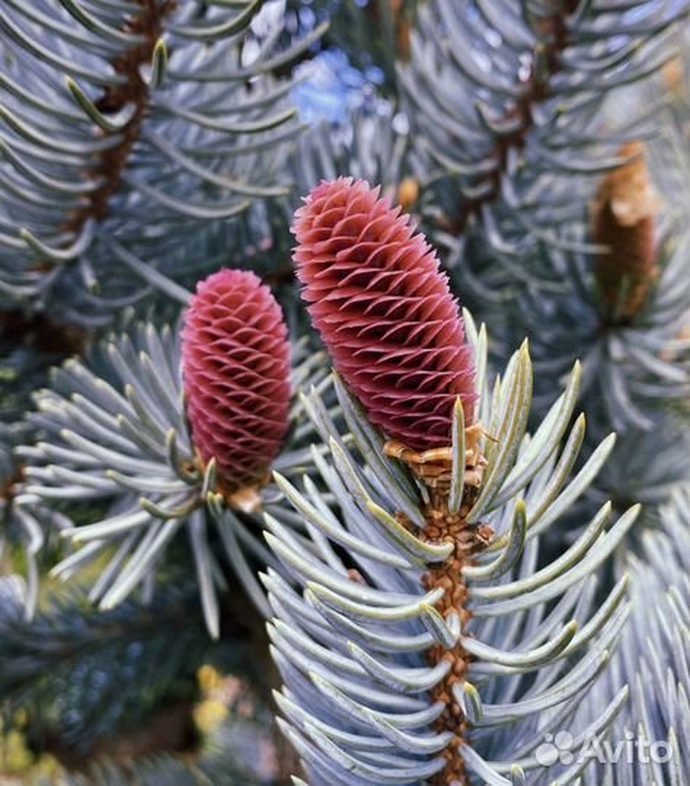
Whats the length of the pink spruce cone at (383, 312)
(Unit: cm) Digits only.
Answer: 4
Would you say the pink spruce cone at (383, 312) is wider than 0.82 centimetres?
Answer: Yes
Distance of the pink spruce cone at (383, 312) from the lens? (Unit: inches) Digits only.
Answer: 7
